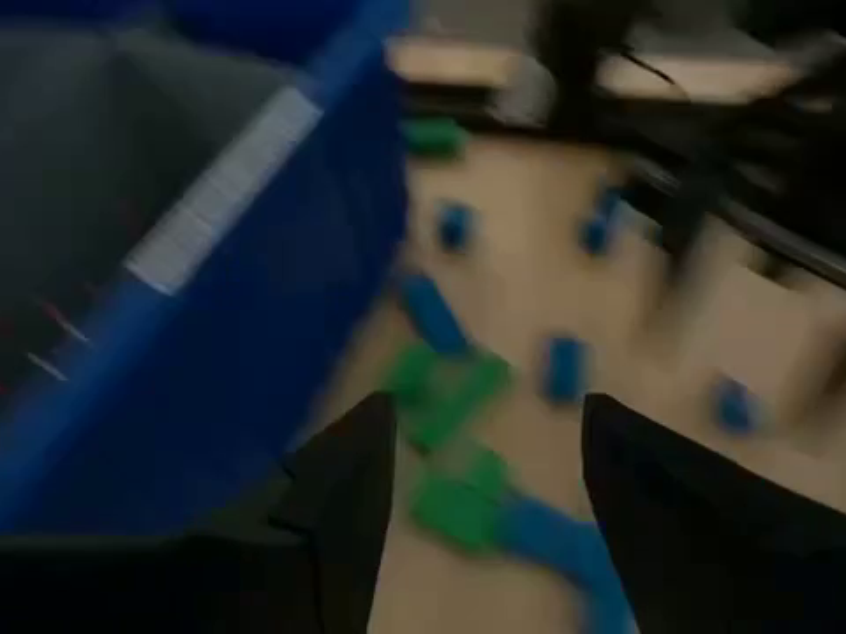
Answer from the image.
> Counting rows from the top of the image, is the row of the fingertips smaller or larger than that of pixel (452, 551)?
smaller
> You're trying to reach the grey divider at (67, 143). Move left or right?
left
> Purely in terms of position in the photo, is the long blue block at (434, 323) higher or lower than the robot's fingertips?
higher
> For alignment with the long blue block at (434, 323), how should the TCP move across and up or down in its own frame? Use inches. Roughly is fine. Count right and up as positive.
(-1, -4)
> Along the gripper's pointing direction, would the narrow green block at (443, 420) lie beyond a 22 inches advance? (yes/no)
no
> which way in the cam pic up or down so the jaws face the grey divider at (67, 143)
up
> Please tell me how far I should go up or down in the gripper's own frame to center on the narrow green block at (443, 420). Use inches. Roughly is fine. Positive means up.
-6
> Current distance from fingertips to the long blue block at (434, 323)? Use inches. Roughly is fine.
14
